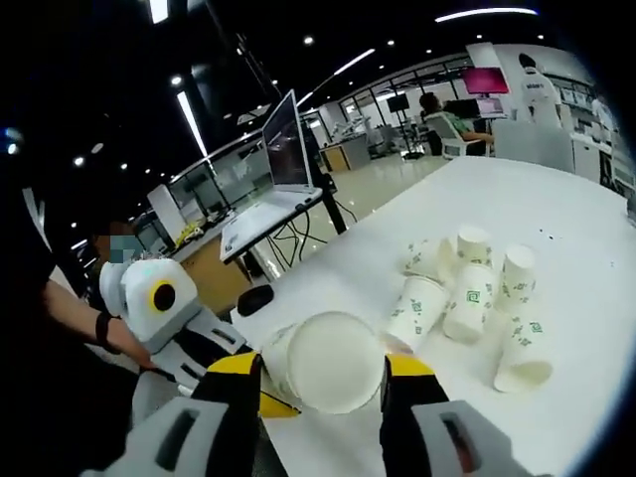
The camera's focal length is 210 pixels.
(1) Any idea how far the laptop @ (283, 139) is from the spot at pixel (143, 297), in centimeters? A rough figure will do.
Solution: 49 centimeters
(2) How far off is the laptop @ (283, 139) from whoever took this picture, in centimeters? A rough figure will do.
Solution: 47 centimeters
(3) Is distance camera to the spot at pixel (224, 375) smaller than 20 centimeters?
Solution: yes
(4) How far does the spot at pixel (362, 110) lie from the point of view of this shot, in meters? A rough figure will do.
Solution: 4.78 meters
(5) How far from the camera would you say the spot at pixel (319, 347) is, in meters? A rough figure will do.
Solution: 0.09 meters
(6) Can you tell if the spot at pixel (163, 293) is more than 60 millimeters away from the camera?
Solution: yes
